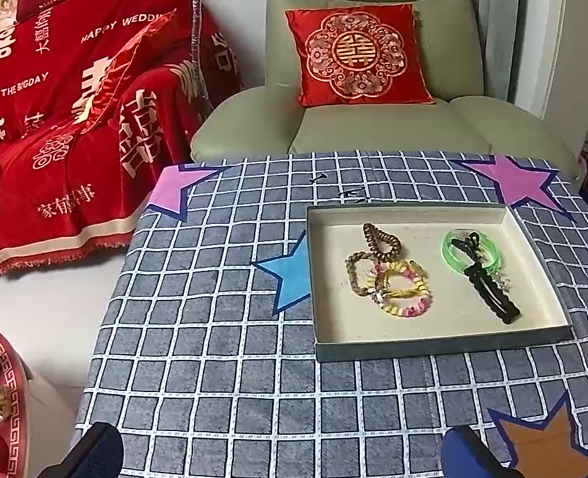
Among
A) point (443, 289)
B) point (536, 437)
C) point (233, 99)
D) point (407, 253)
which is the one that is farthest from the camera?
point (233, 99)

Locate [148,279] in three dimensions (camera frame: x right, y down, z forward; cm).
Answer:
(-18.8, 4.7, 46.5)

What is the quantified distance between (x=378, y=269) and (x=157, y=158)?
820 millimetres

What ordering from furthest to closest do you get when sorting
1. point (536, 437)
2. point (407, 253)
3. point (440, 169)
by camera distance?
point (440, 169) > point (407, 253) > point (536, 437)

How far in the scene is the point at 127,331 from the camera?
403 mm

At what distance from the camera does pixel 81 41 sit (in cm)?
129.7

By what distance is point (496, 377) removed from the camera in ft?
1.08

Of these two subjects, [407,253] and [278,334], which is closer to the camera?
[278,334]

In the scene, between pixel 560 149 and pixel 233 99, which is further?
pixel 233 99

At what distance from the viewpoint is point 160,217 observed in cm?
56.0

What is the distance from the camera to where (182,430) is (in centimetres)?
31.2

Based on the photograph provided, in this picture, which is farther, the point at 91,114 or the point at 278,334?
the point at 91,114

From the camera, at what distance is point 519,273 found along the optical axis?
0.43 m

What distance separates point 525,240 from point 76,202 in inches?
48.14

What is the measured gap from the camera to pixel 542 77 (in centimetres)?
107.6

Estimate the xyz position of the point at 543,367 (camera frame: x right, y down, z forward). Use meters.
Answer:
(0.273, 0.123, 0.332)

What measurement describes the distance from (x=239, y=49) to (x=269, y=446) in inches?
68.24

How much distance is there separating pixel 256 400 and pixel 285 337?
7.7 centimetres

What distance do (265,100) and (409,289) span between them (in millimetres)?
807

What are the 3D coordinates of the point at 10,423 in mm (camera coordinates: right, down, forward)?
(-535, 314, 505)

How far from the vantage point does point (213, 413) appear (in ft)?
1.06

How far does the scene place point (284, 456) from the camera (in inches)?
11.46

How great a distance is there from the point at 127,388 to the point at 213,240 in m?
0.23
